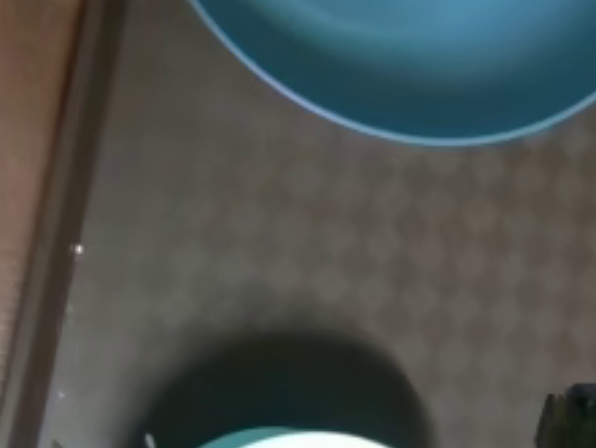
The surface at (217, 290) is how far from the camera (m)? approx. 0.310 m
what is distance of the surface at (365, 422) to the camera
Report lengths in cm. approx. 33.1 cm
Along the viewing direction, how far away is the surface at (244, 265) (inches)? approx. 12.3 in
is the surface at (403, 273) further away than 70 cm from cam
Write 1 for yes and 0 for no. 0
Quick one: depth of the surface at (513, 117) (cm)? approx. 29.5 cm
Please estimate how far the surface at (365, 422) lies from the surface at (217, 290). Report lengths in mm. approx. 74 mm
